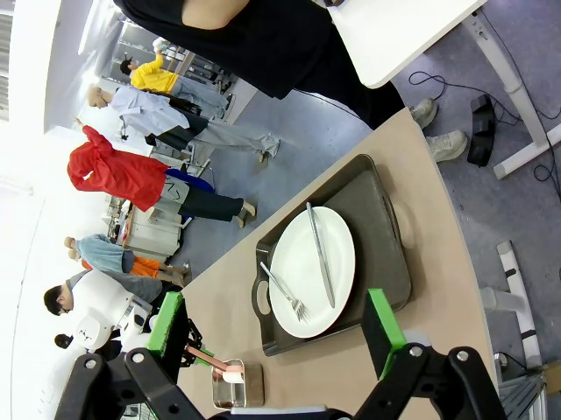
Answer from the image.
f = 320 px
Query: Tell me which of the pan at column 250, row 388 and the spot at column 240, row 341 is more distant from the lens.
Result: the spot at column 240, row 341
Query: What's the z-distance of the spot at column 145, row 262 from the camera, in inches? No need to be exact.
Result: 150 inches
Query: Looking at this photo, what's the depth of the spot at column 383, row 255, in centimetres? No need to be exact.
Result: 49 centimetres
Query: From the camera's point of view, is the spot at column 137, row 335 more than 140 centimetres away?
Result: no
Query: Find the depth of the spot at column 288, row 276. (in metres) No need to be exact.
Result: 0.67 metres
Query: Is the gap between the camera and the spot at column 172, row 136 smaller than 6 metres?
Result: yes
